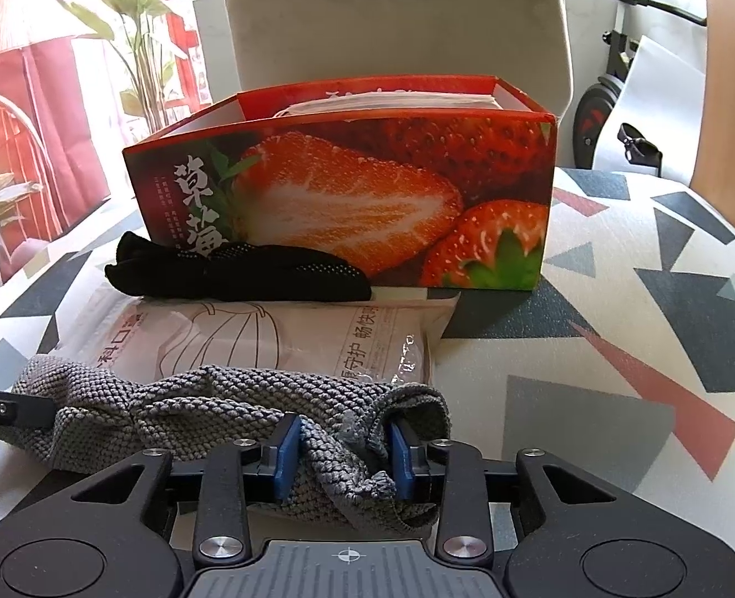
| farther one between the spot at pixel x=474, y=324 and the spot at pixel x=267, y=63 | spot at pixel x=267, y=63 |
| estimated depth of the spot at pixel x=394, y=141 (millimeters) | 242 |
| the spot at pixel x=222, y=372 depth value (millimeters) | 163 |
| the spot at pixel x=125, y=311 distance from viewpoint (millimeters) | 286 |
